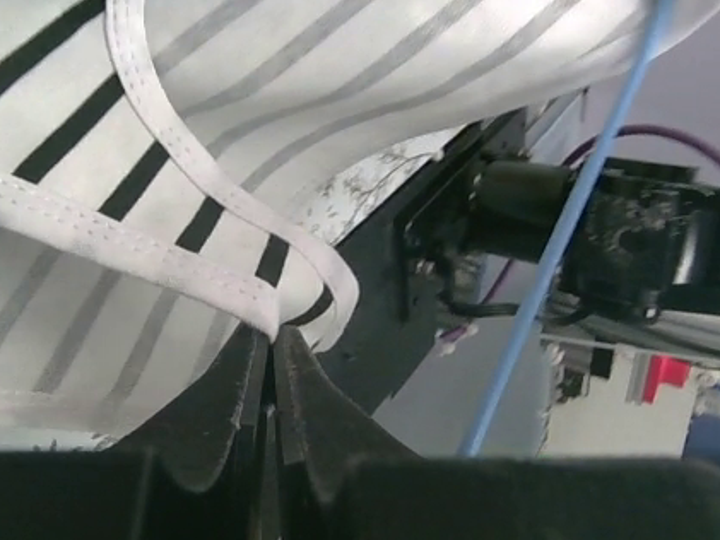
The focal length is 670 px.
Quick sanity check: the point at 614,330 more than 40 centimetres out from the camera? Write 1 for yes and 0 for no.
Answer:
1
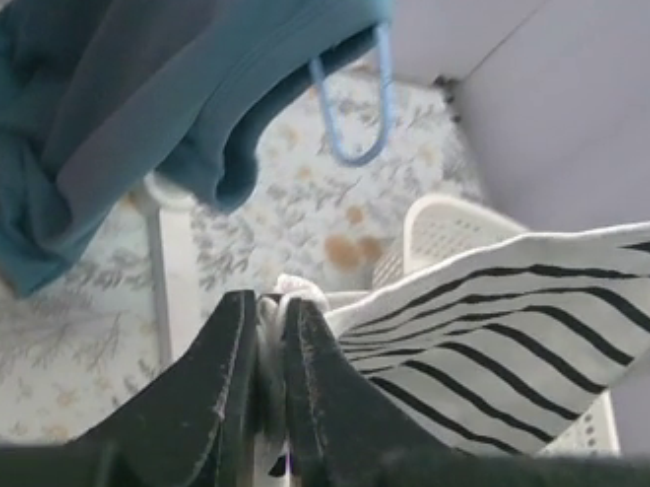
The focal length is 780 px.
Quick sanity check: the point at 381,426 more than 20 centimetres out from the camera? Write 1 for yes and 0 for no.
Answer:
0
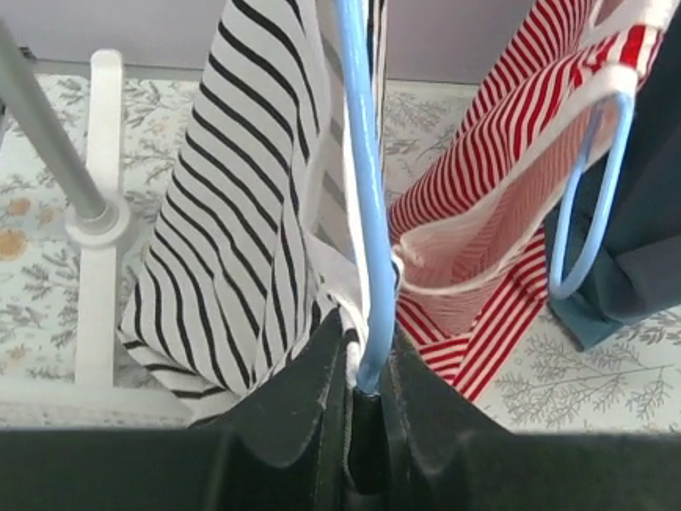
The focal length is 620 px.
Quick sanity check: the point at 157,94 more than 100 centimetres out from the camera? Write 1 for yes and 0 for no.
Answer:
0
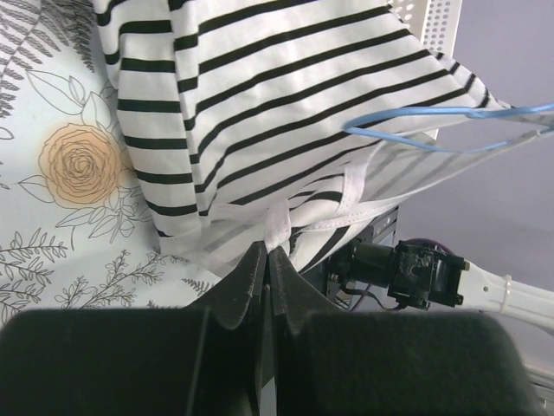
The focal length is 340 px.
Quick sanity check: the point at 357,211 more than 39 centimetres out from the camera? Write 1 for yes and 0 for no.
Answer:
0
